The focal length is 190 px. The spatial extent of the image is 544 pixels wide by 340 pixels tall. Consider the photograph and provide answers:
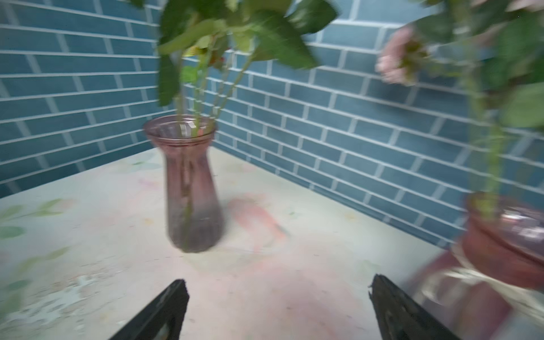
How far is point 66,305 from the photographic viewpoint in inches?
10.79

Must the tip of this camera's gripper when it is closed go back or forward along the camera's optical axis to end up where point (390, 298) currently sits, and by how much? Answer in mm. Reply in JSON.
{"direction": "back", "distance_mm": 17}

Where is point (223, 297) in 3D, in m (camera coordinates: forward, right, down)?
(0.306, -0.085, 0.179)

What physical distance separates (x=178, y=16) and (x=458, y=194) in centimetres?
56.9

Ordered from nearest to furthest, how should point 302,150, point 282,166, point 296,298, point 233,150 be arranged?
point 296,298, point 302,150, point 282,166, point 233,150

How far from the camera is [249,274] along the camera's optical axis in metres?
0.342

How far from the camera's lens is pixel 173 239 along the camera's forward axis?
1.112 feet

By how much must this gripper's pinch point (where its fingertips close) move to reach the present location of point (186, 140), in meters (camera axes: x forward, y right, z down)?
(0.161, -0.120, -0.097)

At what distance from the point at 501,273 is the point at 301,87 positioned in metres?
0.468

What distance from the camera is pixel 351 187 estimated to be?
53.4cm

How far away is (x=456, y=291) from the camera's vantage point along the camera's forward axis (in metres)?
0.202

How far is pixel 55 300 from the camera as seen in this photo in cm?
27.8

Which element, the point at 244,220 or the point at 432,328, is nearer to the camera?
the point at 432,328

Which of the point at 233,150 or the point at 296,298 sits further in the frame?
the point at 233,150

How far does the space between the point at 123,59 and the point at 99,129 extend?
20.3 centimetres

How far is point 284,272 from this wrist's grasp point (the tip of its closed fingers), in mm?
281

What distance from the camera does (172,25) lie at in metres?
0.182

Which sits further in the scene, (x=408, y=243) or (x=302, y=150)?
(x=302, y=150)

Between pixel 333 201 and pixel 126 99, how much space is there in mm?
691

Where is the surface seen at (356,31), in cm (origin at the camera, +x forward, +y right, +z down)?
(39.6, 16.5, -28.5)

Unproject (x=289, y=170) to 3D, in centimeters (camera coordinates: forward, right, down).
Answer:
(62.8, 4.2, -2.1)

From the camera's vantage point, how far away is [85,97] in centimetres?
51.0

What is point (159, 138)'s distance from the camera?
0.829ft

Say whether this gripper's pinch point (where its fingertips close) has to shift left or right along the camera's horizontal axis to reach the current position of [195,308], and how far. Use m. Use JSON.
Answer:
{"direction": "left", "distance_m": 0.121}

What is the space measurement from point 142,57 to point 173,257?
1.922 ft

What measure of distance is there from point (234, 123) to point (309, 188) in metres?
0.339

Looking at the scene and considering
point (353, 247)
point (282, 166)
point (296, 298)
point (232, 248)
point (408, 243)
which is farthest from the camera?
point (282, 166)
